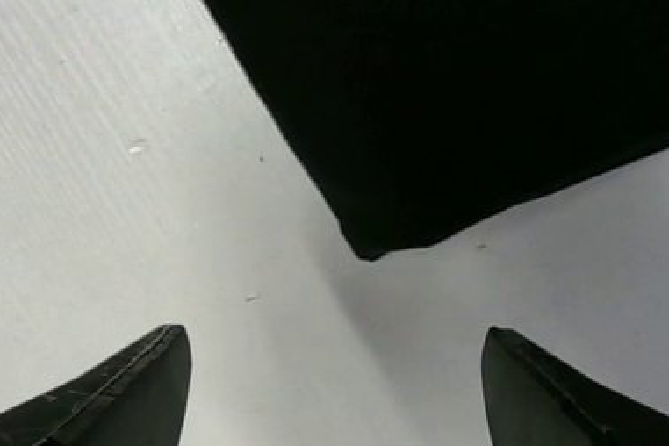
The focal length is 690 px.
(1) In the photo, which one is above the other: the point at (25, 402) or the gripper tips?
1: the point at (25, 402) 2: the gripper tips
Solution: 2: the gripper tips
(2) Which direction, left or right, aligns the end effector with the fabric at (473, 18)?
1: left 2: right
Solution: 2: right
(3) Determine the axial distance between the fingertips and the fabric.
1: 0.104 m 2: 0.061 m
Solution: 2: 0.061 m
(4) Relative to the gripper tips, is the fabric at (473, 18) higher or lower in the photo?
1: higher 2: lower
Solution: 1: higher
